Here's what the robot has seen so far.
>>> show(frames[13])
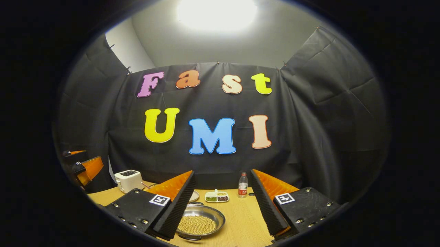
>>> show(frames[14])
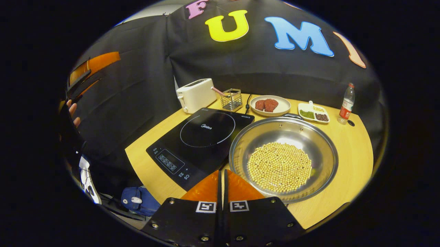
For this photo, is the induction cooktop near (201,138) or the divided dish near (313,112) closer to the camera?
the induction cooktop

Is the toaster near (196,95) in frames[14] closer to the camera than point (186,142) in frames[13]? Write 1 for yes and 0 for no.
1

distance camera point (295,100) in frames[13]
80.9 cm

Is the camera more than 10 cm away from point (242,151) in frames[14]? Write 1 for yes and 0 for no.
1

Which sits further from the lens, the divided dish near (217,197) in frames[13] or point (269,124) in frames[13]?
point (269,124) in frames[13]

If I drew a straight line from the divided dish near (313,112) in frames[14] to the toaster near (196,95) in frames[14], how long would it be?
60.3 cm

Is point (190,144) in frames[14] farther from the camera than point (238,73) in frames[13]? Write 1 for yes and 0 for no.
0

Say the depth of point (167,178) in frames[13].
74.4 cm

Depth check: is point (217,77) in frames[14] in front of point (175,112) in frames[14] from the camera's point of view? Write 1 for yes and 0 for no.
0

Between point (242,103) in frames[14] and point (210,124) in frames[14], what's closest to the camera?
point (210,124) in frames[14]

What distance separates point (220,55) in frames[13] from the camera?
211.5 cm

